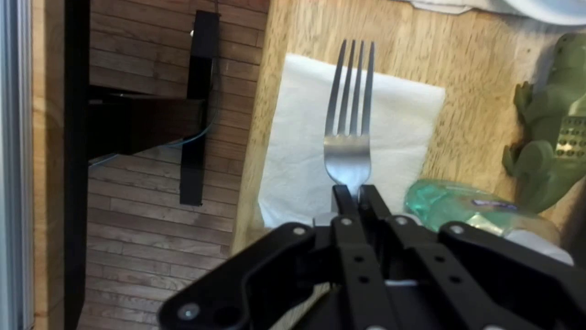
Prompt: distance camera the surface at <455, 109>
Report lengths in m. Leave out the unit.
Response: 0.319

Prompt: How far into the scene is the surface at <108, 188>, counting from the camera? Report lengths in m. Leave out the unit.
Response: 1.287

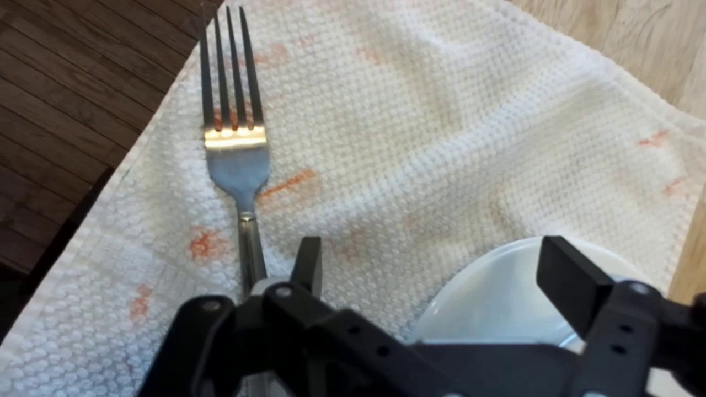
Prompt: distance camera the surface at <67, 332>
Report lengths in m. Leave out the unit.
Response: 0.161

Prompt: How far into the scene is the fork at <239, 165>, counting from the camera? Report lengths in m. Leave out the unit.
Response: 0.181

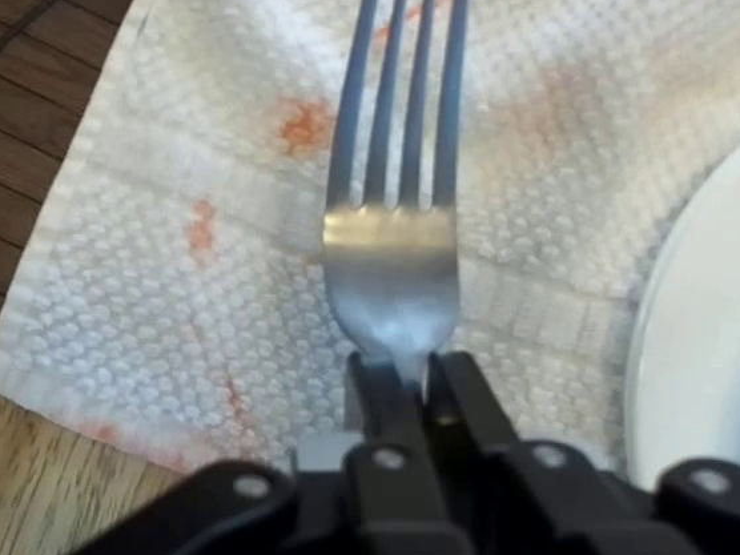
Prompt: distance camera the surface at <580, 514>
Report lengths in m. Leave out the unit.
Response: 0.116

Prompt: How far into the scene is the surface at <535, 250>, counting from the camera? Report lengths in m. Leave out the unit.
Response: 0.258

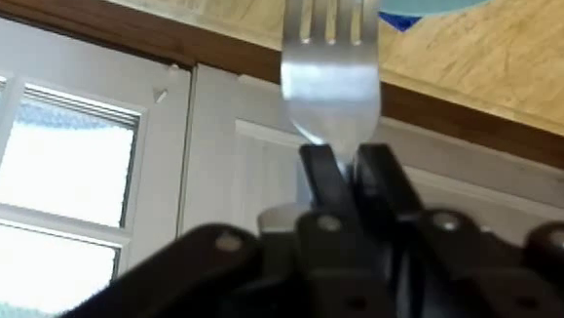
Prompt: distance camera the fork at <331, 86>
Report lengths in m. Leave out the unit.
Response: 0.191

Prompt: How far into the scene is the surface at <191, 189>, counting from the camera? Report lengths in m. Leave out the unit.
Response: 1.647

